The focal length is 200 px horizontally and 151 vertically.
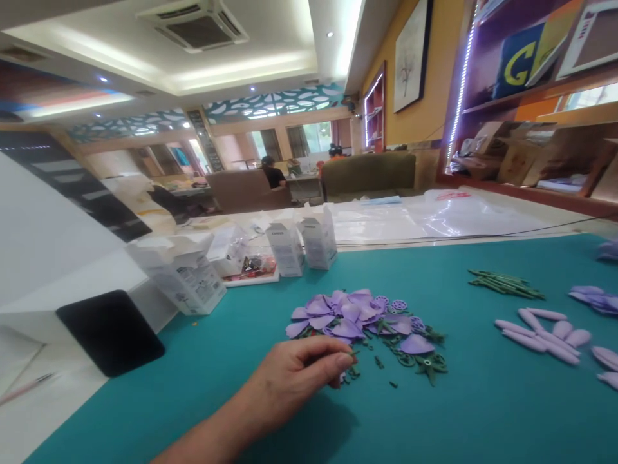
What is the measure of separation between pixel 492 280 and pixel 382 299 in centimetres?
24.2

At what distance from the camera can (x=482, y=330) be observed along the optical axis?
1.026ft

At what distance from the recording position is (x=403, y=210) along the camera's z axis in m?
0.95

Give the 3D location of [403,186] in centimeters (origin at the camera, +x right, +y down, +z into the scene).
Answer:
(75.2, -48.0, 158.0)

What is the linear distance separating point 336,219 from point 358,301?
0.63 m

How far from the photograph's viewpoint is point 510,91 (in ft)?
2.73

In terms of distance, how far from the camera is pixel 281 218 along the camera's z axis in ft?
1.71

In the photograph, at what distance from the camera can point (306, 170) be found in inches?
167.88

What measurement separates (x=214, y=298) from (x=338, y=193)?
4.721ft

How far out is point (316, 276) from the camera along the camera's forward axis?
0.53 m

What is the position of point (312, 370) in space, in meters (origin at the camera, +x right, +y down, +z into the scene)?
(0.004, 0.171, 0.187)

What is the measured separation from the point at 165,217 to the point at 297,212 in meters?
0.82

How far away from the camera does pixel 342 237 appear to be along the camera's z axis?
78.1 cm

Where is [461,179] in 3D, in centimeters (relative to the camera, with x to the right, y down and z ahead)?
(93.1, -42.5, 119.3)

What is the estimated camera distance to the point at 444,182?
4.488 ft

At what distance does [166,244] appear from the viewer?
43.8 cm
